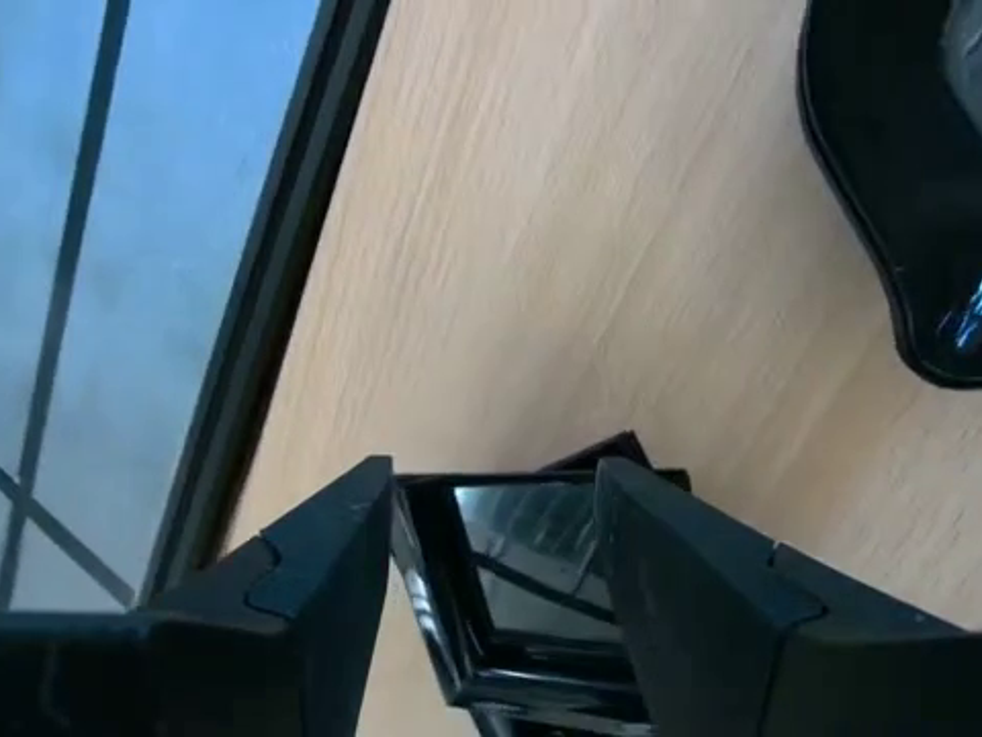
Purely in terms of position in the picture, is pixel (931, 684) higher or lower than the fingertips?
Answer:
lower
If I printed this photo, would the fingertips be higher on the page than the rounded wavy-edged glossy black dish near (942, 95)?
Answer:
no
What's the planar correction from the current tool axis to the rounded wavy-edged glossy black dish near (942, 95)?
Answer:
6.7 centimetres to the right and 6.1 centimetres up
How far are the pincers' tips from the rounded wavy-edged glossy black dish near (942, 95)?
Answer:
about 9.2 centimetres
